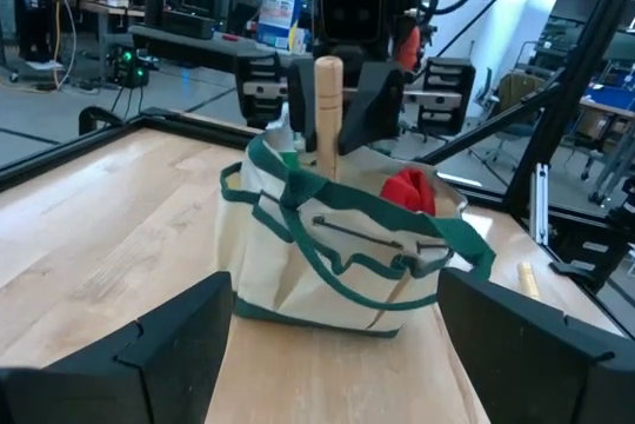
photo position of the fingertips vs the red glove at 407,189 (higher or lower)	lower
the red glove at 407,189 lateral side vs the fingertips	right
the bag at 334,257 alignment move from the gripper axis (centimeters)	right 1.4 / down 5.7
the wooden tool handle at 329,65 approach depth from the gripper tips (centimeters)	12.9
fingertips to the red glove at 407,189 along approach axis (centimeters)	18.9
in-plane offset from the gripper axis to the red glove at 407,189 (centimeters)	right 7.5 / down 2.6
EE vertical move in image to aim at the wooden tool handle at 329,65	up
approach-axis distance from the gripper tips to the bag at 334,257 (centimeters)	13.2
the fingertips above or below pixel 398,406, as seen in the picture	above
